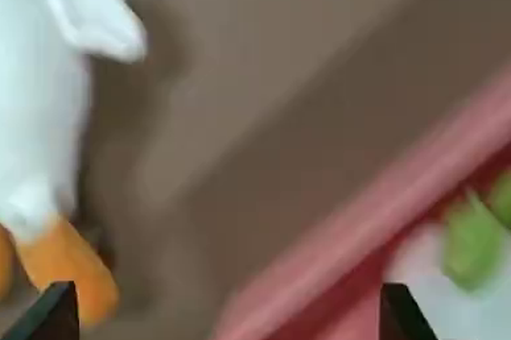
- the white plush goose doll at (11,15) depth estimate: 289 millimeters
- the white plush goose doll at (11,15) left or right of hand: left
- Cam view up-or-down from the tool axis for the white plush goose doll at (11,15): up
